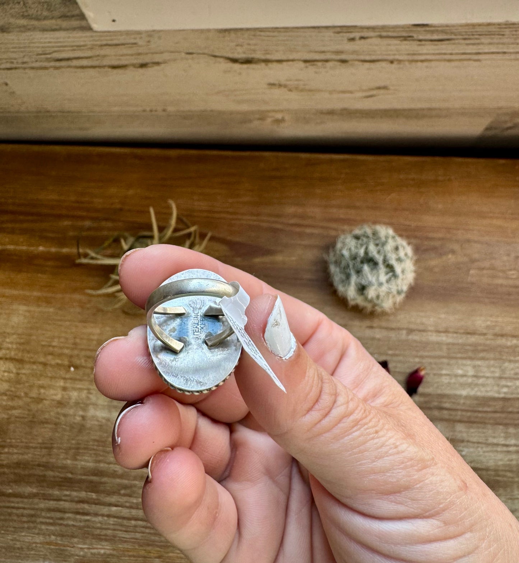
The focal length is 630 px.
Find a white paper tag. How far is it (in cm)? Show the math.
Position in the image: (239, 327)
Opposite edges: (231, 282), (285, 392)
Size in the image = sqrt((285 - 231)^2 + (392 - 282)^2) = 123 px
Real size: about 2.9 cm
Distance from the camera = focal length * real size / size in the image = 630 * 2.9 / 123 = 14.9 cm
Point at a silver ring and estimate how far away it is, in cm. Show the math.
Position in the image: (185, 292)
Opposite edges: (146, 321), (237, 287)
Size in the image = sqrt((237 - 146)^2 + (321 - 287)^2) = 97 px
Real size: about 2.6 cm
Distance from the camera = focal length * real size / size in the image = 630 * 2.6 / 97 = 16.9 cm
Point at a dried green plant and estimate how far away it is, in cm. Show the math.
Position in the image: (140, 241)
Opposite edges: (86, 290), (197, 225)
Size in the image = sqrt((197 - 86)^2 + (290 - 225)^2) = 129 px
Real size: about 5.4 cm
Distance from the camera = focal length * real size / size in the image = 630 * 5.4 / 129 = 26.4 cm
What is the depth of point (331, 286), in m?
0.260
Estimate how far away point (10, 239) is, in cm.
26.8
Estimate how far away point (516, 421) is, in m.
0.243
